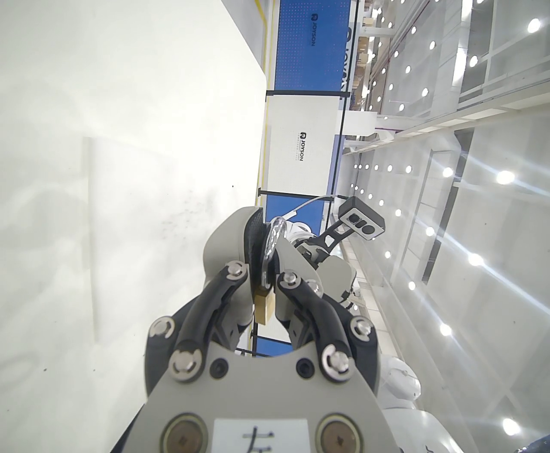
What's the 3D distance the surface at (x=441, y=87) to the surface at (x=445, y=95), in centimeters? Straight line: 24 centimeters.
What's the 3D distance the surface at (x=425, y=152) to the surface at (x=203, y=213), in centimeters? Straight line: 601 centimeters.
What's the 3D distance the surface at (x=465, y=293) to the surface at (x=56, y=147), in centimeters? Straight line: 514 centimeters.
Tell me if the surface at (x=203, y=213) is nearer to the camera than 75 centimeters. Yes.
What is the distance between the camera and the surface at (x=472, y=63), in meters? Approximately 3.41 meters.
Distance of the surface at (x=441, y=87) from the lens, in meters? I'd estimate 3.97 meters.
